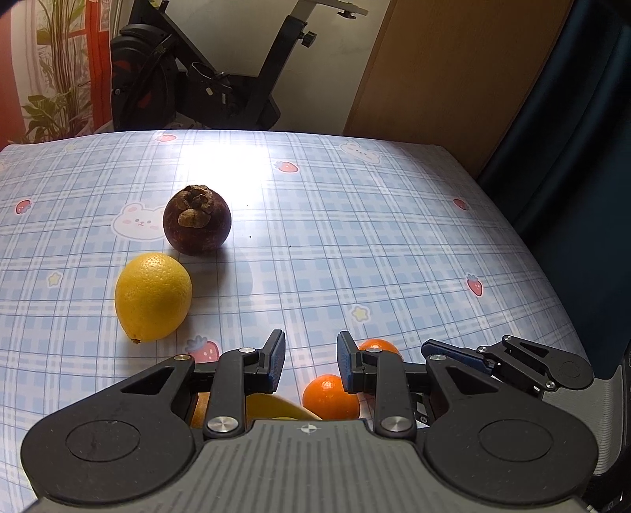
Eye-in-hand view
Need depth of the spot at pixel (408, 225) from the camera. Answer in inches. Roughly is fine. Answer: approx. 13 in
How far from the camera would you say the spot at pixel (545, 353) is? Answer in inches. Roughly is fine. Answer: approx. 6 in
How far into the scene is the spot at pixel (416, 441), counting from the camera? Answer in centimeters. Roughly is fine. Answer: approx. 6 cm
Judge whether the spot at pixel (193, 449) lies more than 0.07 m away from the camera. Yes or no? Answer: no
